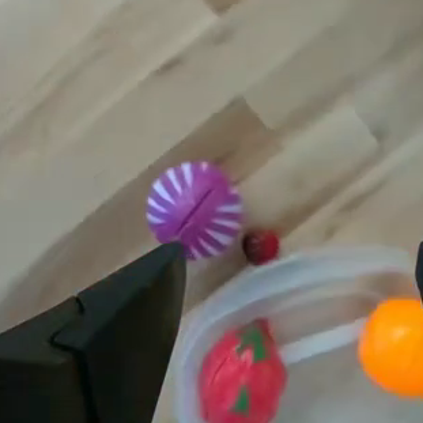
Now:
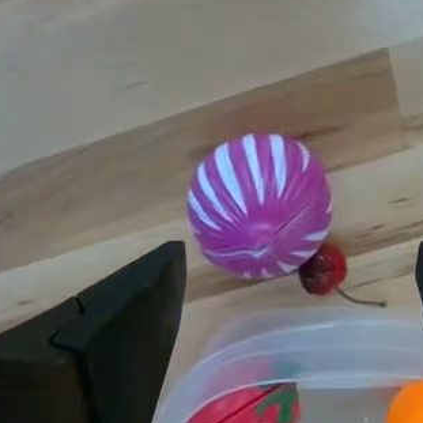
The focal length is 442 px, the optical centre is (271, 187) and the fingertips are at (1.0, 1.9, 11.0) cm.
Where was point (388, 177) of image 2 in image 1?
[280, 171]
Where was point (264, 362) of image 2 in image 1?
[236, 314]
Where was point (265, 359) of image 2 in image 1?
[237, 312]
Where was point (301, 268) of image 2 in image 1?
[243, 249]
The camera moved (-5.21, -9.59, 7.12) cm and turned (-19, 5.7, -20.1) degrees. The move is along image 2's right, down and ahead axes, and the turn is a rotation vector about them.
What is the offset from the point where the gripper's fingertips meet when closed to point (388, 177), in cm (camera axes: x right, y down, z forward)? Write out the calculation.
Match in image 1: (280, 171)
Lens distortion: small
With the camera's turn undone = (280, 171) rotated by (19, -5.7, 20.1) degrees = (268, 16)
Parallax in y = 16 - 177 = -161 px
Pixels from centre = 16 - 187 = -171 px
Depth = (focal length × move down - pixels from centre × move ahead) / parallax = (442 × (-9.59) - (-171) × 7.12) / (-161) = (-4238.78 - (-1217.52)) / (-161) = -3021.26 / (-161) = 18.8 cm
Right of the camera = (x - centre x) × depth / focal length = (388 - 271) × 18.8 / 442 = 5.0 cm
Down from the camera = (y - centre y) × depth / focal length = (177 - 187) × 18.8 / 442 = -0.4 cm
Offset = (right, down, depth) - fingertips = (5.0, -0.4, 18.8) - (1.0, 1.9, 11.0) = (4.0, -2.3, 7.8) cm
Between the fingers? no
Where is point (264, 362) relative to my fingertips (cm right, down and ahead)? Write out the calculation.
Match in image 1: (236, 314)
Lens distortion: small
With the camera's turn undone = (236, 314) rotated by (19, -5.7, 20.1) degrees = (178, 141)
Parallax in y = 141 - 362 = -221 px
Pixels from centre = 141 - 187 = -46 px
Depth = (focal length × move down - pixels from centre × move ahead) / parallax = (442 × (-9.59) - (-46) × 7.12) / (-221) = (-4238.78 - (-327.52)) / (-221) = -3911.26 / (-221) = 17.7 cm
Right of the camera = (x - centre x) × depth / focal length = (264 - 271) × 17.7 / 442 = -0.3 cm
Down from the camera = (y - centre y) × depth / focal length = (362 - 187) × 17.7 / 442 = 7.0 cm
Offset = (right, down, depth) - fingertips = (-0.3, 7.0, 17.7) - (1.0, 1.9, 11.0) = (-1.3, 5.1, 6.7) cm
Between the fingers? no
